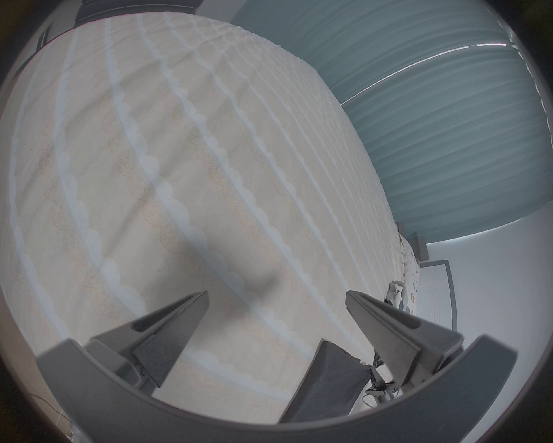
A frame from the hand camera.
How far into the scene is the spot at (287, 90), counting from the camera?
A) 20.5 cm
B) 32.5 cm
B)
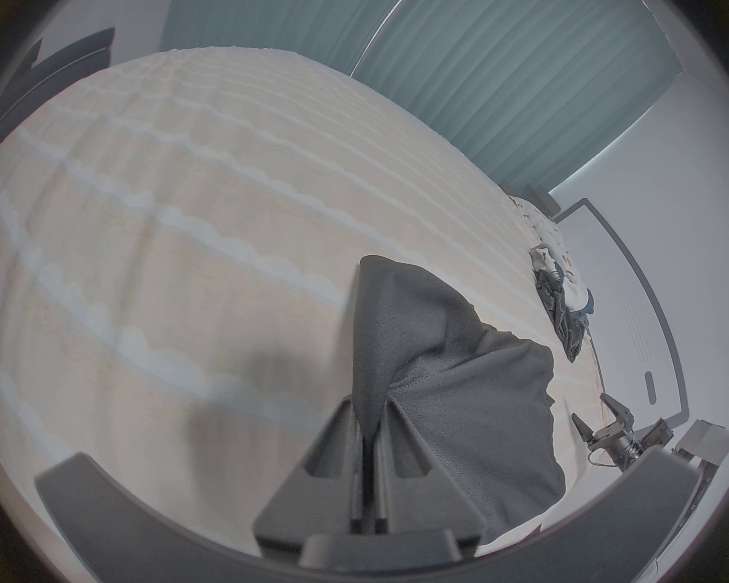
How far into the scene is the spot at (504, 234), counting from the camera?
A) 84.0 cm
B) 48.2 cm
B)
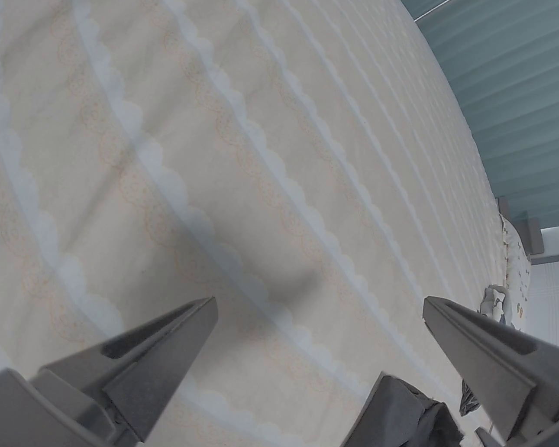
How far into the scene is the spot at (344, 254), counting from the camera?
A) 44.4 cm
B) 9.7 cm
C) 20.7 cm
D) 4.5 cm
C)
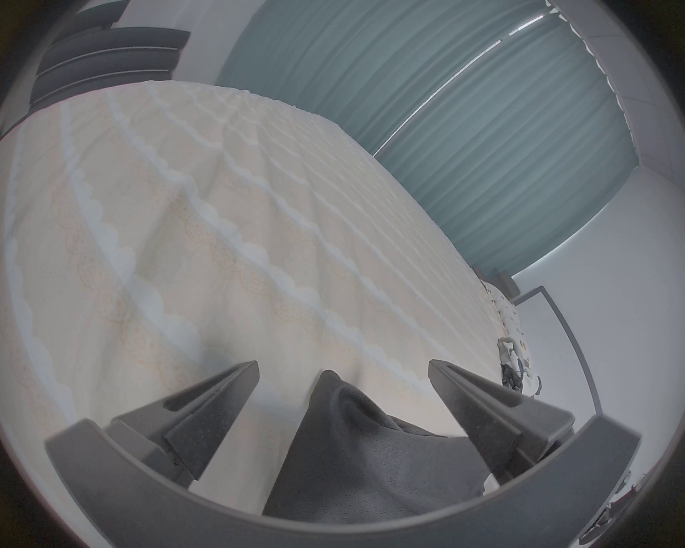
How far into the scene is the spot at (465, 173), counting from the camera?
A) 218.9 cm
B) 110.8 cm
B)
